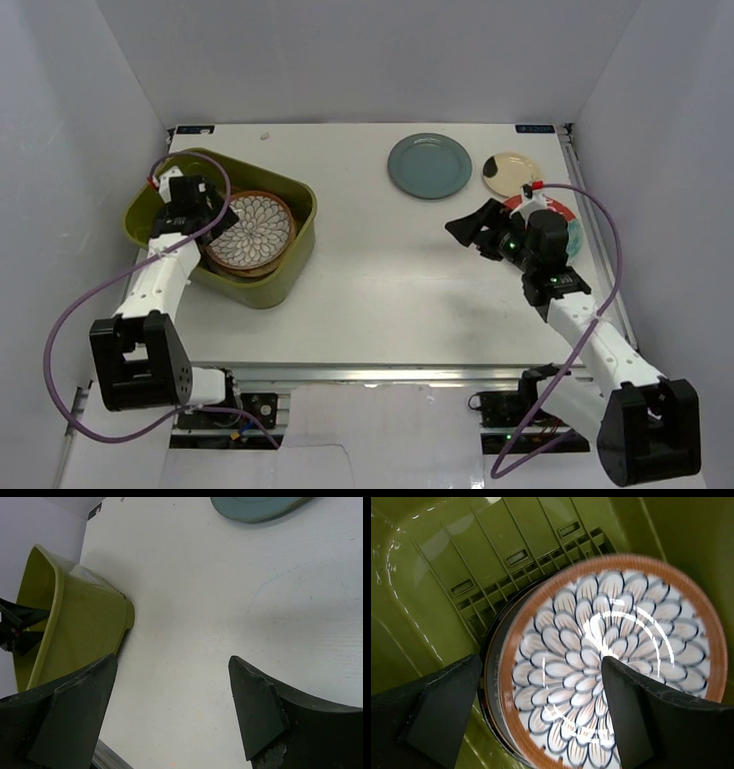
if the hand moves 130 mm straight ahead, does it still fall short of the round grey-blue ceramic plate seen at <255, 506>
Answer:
Yes.
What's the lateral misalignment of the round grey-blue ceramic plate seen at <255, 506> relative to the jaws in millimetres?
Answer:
105 mm to the right, more or less.
